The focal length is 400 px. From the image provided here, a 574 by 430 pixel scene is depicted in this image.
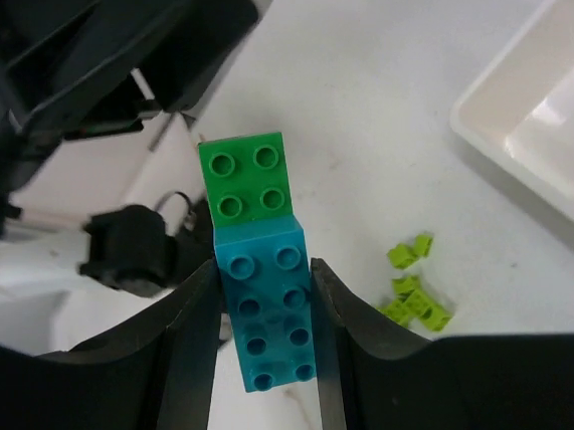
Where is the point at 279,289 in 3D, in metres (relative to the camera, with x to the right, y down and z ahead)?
(-0.003, 0.027, 0.143)

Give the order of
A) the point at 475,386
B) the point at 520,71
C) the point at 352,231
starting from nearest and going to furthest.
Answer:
the point at 475,386, the point at 520,71, the point at 352,231

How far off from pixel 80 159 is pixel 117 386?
71.9 centimetres

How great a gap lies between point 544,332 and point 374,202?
15.7cm

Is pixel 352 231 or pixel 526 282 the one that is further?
pixel 352 231

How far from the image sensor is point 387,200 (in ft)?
1.11

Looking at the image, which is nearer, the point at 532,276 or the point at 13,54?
the point at 13,54

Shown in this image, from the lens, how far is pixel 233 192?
0.15m

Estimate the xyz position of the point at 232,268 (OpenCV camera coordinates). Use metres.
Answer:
(-0.019, 0.019, 0.138)

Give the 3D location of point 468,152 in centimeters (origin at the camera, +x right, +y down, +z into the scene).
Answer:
(13.5, -4.7, 29.5)

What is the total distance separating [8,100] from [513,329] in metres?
0.29

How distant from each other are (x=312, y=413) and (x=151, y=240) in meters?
0.22

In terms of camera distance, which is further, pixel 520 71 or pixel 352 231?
pixel 352 231

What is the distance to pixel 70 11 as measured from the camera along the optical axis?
0.15m

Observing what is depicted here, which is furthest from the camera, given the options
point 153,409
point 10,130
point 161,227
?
point 161,227

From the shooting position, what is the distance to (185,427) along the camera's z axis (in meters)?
0.09

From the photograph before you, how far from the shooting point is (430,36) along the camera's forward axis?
1.118 ft

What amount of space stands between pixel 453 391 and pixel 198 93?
8.05 inches

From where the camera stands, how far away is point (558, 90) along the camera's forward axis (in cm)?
25.7

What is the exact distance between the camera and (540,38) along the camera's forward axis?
228 millimetres

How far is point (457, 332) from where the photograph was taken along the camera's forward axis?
273 millimetres

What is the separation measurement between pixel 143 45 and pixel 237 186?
0.06 m

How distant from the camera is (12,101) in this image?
6.07 inches
